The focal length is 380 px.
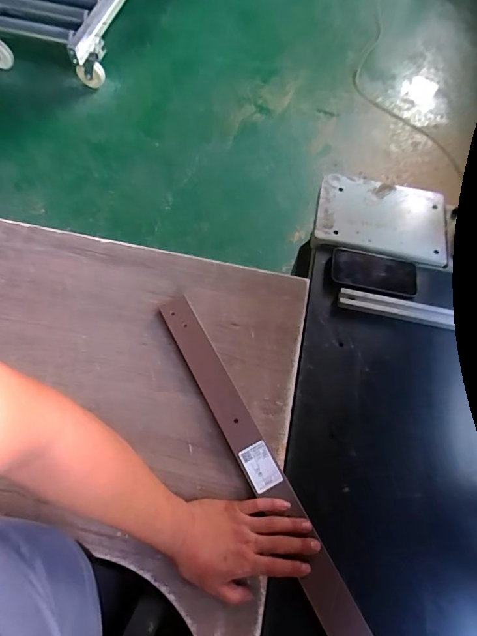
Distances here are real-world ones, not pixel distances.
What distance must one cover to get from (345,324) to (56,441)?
0.480 metres

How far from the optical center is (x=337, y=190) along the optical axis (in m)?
0.754

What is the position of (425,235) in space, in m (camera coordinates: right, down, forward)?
(0.354, -0.156, 0.714)

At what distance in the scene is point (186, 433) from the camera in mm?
565

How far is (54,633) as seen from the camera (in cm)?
31.7

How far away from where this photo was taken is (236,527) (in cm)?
47.9

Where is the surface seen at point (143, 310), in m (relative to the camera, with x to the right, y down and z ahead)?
(-0.161, -0.013, 0.640)

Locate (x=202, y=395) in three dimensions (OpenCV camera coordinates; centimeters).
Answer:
(-5.5, 12.1, 58.3)

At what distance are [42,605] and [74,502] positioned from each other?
8.0 centimetres

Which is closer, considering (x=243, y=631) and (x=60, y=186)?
(x=243, y=631)

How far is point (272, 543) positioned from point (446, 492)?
27.2cm

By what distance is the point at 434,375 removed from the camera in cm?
61.5

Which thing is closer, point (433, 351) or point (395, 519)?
point (395, 519)

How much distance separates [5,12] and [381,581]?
8.323 feet

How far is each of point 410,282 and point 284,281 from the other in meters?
0.227

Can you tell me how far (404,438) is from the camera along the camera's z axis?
22.57 inches

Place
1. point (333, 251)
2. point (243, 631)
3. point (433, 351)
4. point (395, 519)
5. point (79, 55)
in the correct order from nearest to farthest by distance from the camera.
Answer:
point (243, 631), point (395, 519), point (433, 351), point (333, 251), point (79, 55)

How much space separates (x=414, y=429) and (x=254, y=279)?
35.4cm

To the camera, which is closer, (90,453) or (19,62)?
(90,453)

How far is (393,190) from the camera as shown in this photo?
75.5cm

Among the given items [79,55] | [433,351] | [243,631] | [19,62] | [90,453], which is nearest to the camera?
[90,453]

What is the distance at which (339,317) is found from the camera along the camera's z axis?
650mm

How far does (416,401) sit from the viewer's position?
59.3 cm
